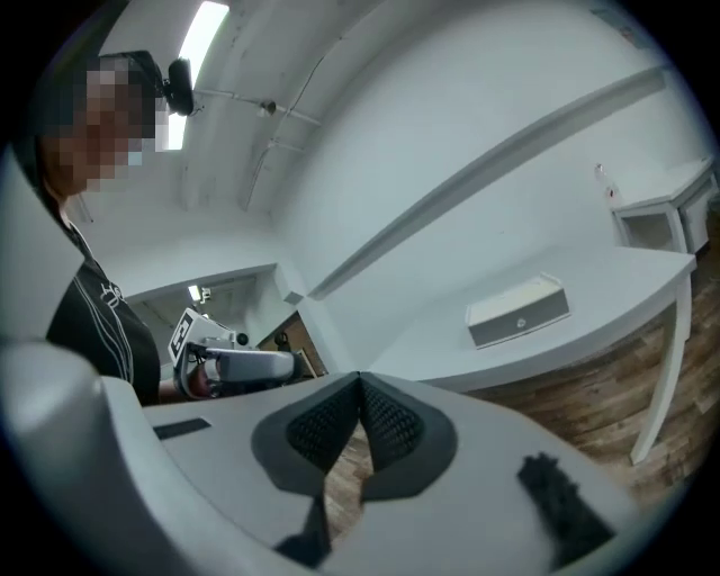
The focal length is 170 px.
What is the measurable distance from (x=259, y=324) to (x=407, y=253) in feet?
14.77

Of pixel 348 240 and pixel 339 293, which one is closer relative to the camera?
pixel 348 240

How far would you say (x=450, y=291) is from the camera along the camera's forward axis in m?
1.24

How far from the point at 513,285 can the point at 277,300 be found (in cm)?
336.8

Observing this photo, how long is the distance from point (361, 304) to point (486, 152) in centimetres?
170.5

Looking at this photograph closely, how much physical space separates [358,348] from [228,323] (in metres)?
5.37

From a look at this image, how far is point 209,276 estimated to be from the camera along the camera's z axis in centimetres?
161.2

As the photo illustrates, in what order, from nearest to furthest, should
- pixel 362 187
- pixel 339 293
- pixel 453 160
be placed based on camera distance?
1. pixel 453 160
2. pixel 362 187
3. pixel 339 293

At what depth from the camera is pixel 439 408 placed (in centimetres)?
6.5

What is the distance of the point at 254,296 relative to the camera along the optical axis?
154.86 inches

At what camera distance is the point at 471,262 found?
3.592 feet

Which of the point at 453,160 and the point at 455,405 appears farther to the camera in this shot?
the point at 453,160

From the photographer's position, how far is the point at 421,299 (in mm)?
1418

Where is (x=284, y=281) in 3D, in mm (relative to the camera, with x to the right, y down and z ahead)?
(-1061, -61, 2250)

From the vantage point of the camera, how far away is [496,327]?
318 millimetres

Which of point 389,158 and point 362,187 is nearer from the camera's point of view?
point 389,158

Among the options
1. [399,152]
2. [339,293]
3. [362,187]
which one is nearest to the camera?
[399,152]

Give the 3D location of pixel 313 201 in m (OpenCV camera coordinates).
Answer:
(-0.531, -0.956, 1.774)

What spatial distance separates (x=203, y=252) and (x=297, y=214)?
50.18 inches

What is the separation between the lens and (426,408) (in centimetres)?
6.6

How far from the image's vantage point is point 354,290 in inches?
74.14

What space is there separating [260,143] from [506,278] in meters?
2.60

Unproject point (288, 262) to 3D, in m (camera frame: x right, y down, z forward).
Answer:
(-1.025, -0.337, 2.311)
